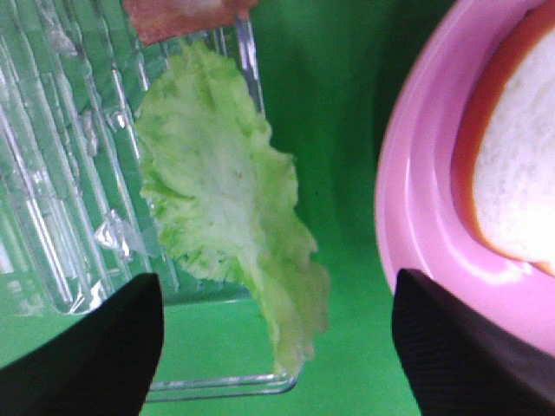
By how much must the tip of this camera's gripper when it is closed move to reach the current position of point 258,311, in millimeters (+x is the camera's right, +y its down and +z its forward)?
(-8, 28, 89)

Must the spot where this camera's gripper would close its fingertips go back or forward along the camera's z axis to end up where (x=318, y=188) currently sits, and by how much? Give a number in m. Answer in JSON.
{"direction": "forward", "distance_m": 0.063}

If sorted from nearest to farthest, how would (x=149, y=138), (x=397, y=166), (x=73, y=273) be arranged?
(x=397, y=166) → (x=149, y=138) → (x=73, y=273)

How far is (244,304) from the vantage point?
0.209 meters

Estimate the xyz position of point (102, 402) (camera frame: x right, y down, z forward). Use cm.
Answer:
(-3.3, 4.1, 8.3)

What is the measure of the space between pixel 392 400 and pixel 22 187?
0.686 ft

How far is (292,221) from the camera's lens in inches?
4.24

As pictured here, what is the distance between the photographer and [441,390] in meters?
0.092

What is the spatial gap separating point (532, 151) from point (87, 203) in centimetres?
17.9

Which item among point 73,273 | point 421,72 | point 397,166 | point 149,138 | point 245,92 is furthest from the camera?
point 73,273

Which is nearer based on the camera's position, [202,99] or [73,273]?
[202,99]

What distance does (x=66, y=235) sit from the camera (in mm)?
199

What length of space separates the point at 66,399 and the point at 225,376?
17.2 centimetres

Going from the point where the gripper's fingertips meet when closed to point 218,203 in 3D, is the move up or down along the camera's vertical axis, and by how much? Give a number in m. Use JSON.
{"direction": "up", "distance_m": 0.026}

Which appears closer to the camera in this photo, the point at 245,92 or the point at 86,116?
the point at 245,92

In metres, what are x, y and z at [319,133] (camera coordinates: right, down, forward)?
(0.018, -0.023, 0.174)

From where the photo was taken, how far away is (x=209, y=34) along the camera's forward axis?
6.38 inches

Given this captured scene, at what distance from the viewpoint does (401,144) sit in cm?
15.3

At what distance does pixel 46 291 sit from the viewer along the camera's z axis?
213 mm

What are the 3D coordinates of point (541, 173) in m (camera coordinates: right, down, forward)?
(0.093, -0.005, 0.151)

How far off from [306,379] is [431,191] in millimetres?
120

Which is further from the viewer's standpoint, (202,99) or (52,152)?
(52,152)

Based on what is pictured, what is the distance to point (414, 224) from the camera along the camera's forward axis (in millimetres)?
172

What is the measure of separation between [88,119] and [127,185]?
32 mm

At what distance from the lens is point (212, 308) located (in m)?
0.211

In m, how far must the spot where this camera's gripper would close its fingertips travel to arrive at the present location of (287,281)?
0.009

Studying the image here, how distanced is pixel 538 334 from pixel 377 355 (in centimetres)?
7.2
